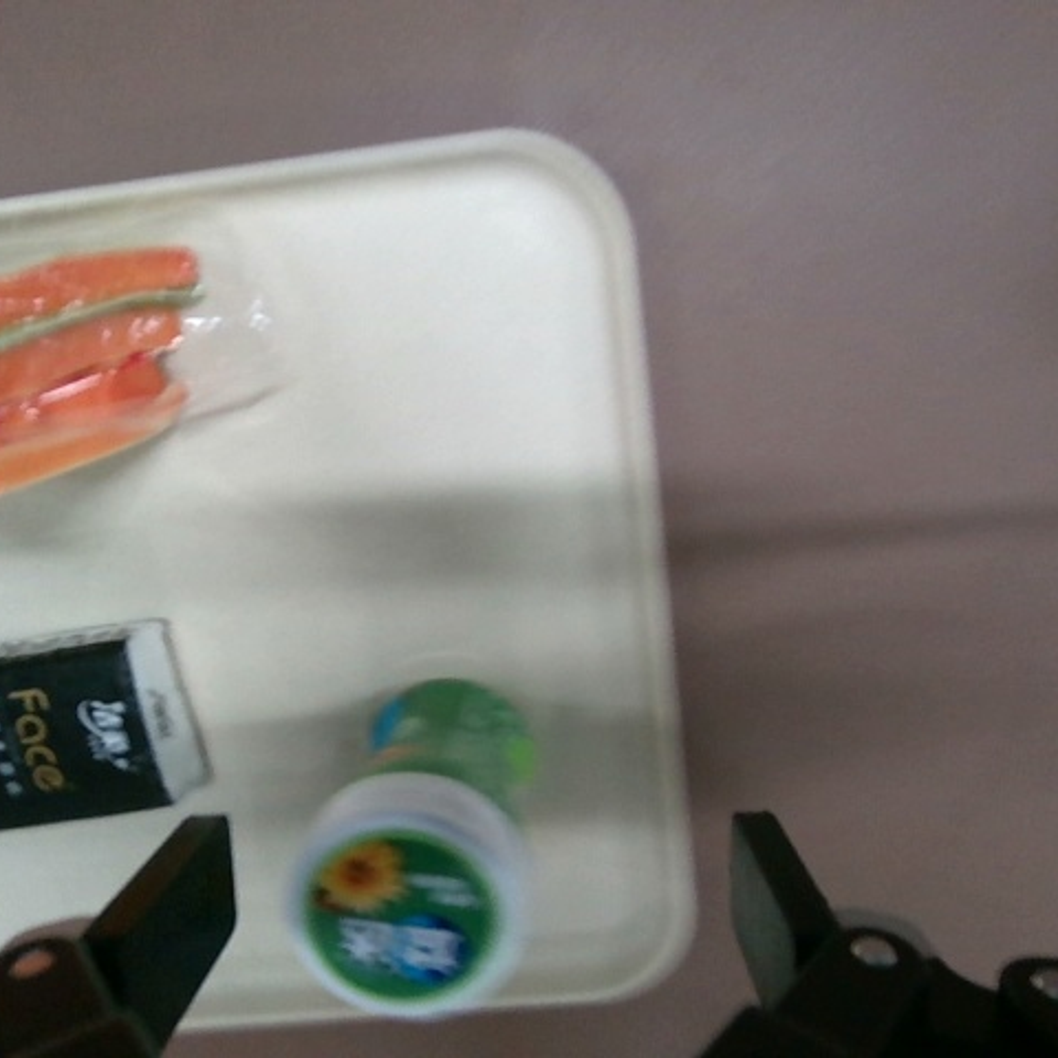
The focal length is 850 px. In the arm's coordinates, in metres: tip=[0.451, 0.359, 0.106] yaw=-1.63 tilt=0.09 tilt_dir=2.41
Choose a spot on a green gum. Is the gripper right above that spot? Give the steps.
Green gum: at (419, 869)
Going straight down, the gripper lands at: (533, 630)
Offset right in the picture ≈ -0.018 m
Offset up in the picture ≈ -0.023 m
Picture right, in the arm's axes = (cos(yaw), sin(yaw)) = (cos(-1.63), sin(-1.63)) = (-0.059, -0.998)
Picture up, in the arm's axes = (-sin(yaw), cos(yaw)) = (0.998, -0.059)
Move = offset right · picture right + offset up · picture up = -0.018 · (-0.059, -0.998) + (-0.023) · (0.998, -0.059) = (-0.022, 0.019) m
New position = tip + move = (0.451, 0.359) + (-0.022, 0.019) = (0.429, 0.378) m
Length of the move = √((-0.022)² + 0.019²) = 0.029 m
Lined up (within 0.02 m)? 0.029 ≥ 0.02, so no
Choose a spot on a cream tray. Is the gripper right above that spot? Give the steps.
Cream tray: at (490, 331)
Going straight down, the gripper lands at: (533, 630)
Offset right in the picture ≈ -0.010 m
Offset up in the picture ≈ 0.091 m
Picture right, in the arm's axes = (cos(yaw), sin(yaw)) = (cos(-1.63), sin(-1.63)) = (-0.059, -0.998)
Picture up, in the arm's axes = (-sin(yaw), cos(yaw)) = (0.998, -0.059)
Move = offset right · picture right + offset up · picture up = -0.010 · (-0.059, -0.998) + 0.091 · (0.998, -0.059) = (0.091, 0.005) m
New position = tip + move = (0.451, 0.359) + (0.091, 0.005) = (0.542, 0.364) m
Length of the move = √(0.091² + 0.005²) = 0.091 m
Lined up (within 0.02 m)? 0.091 ≥ 0.02, so no
